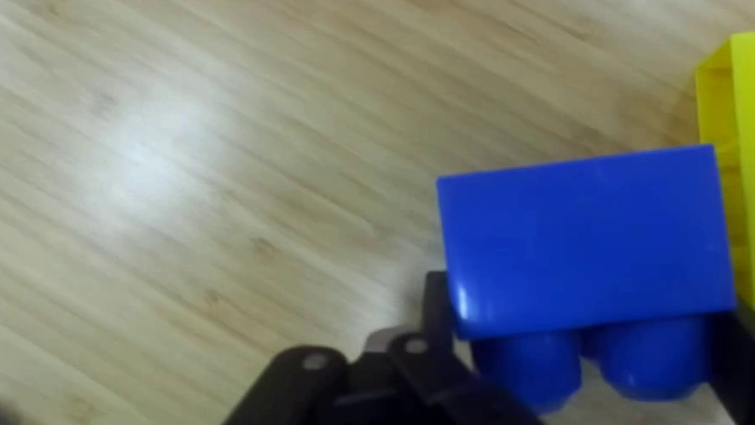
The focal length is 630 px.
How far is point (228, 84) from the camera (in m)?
0.21
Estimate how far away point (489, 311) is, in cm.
14.2
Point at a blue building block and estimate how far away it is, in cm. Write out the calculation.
Location: (588, 248)
Endpoints: (452, 300), (729, 266)
Size in pixels = sqrt((729 - 452)^2 + (300 - 266)^2) = 279 px
Actual size: about 6.4 cm
Distance = focal length * actual size / size in pixels = 630 * 6.4 / 279 = 14.5 cm
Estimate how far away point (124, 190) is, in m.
0.21
